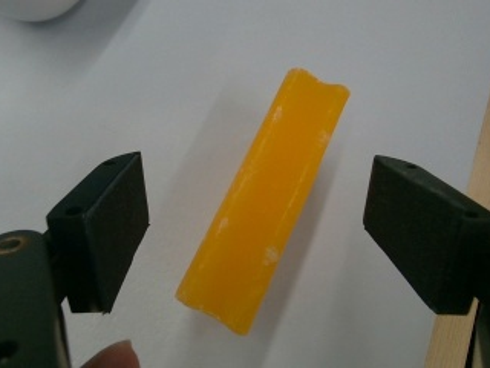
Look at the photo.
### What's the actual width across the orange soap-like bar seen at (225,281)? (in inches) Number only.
1.1

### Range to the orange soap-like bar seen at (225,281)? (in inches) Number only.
4.6

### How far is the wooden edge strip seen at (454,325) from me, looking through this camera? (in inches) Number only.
6.6

